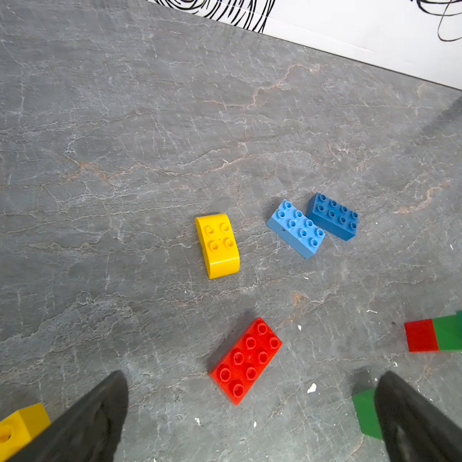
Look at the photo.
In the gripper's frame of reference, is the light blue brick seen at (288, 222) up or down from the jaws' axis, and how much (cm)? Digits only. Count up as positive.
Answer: -3.4
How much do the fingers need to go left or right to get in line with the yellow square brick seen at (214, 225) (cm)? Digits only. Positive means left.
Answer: +4.0
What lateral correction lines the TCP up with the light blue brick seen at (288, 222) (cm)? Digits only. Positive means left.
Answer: -4.0
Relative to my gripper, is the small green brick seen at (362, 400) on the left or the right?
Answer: right
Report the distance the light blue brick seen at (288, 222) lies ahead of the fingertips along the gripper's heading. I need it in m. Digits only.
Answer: 0.208
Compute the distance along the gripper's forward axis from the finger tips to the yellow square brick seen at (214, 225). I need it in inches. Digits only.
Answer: 7.0
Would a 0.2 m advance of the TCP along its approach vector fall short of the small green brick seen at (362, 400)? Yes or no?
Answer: no
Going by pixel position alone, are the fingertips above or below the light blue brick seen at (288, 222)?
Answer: below
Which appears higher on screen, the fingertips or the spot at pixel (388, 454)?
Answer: the fingertips
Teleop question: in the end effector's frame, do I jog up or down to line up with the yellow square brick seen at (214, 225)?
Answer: down
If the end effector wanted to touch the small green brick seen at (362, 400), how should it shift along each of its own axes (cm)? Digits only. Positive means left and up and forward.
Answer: [-10.8, -16.3, +9.5]
